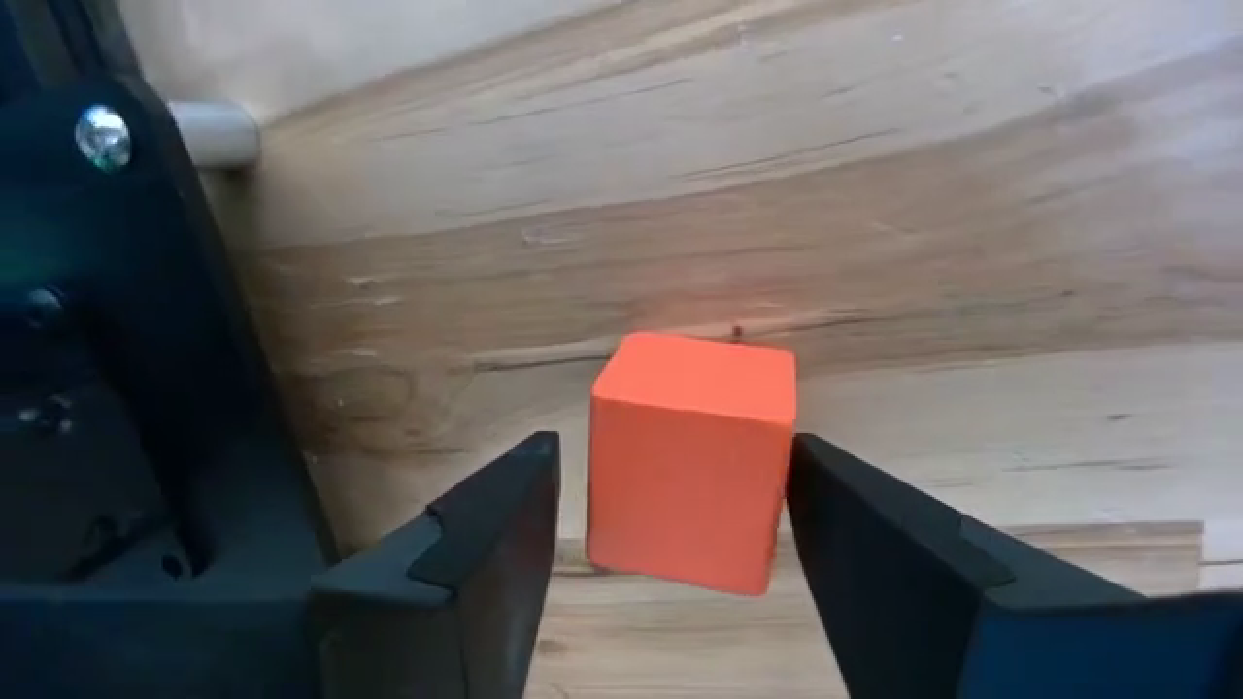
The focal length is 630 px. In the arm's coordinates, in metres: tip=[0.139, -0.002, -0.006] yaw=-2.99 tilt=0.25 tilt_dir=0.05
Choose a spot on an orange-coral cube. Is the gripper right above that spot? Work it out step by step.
Orange-coral cube: pixel (692, 457)
Spot straight below the gripper: (683, 465)
Gap right in the image ≈ 0.003 m
Gap up in the image ≈ 0.009 m
Image right, in the arm's axes = (cos(yaw), sin(yaw)) = (cos(-2.99), sin(-2.99)) = (-0.989, -0.151)
Image up, in the arm's axes = (-sin(yaw), cos(yaw)) = (0.151, -0.989)
Move = gap right * image right + gap up * image up = 0.003 * (-0.989, -0.151) + 0.009 * (0.151, -0.989) = (-0.002, -0.009) m
Target = tip + move = (0.139, -0.002) + (-0.002, -0.009) = (0.137, -0.011) m
Length of the move = sqrt((-0.002)^2 + (-0.009)^2) = 0.009 m
Lined up (within 0.02 m)? 0.009 < 0.02, so yes
